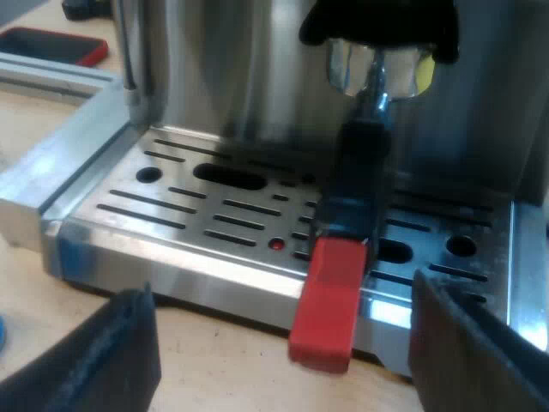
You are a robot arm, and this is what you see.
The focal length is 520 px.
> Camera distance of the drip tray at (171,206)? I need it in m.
0.356
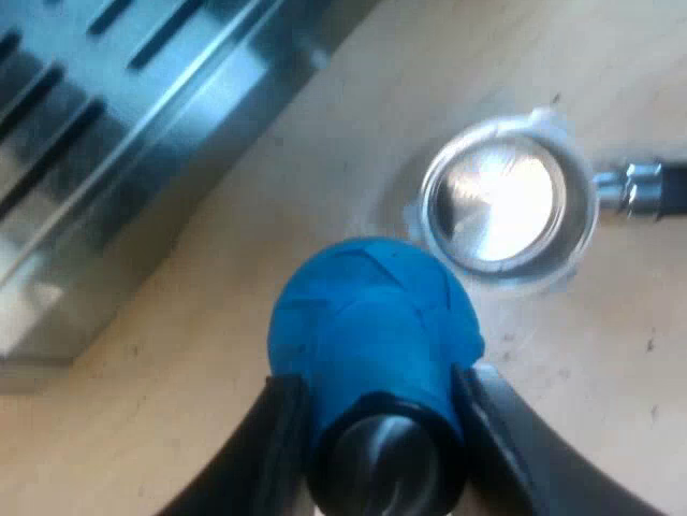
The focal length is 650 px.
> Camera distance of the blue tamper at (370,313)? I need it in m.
0.124
